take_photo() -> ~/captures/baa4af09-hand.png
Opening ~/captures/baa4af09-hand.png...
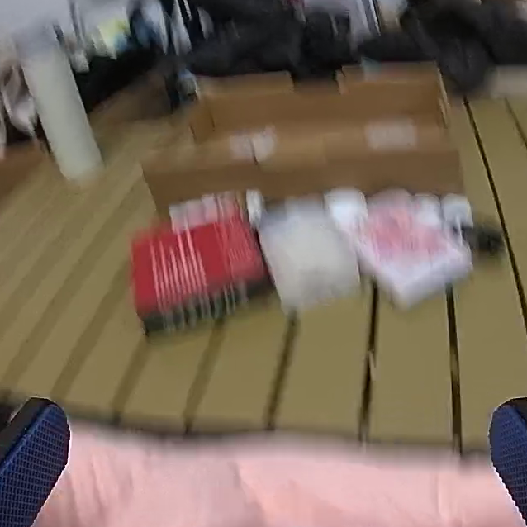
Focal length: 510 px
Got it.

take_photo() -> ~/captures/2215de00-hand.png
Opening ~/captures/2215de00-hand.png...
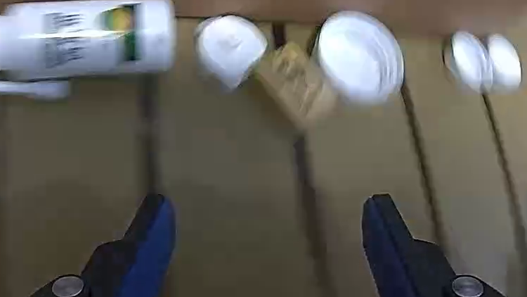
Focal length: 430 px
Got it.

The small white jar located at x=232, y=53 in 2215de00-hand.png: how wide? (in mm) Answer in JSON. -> {"answer_mm": 27}
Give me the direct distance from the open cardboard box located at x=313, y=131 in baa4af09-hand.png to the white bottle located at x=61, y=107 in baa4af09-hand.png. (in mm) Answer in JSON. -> {"answer_mm": 330}
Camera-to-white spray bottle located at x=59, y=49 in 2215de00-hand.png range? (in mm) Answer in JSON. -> {"answer_mm": 130}
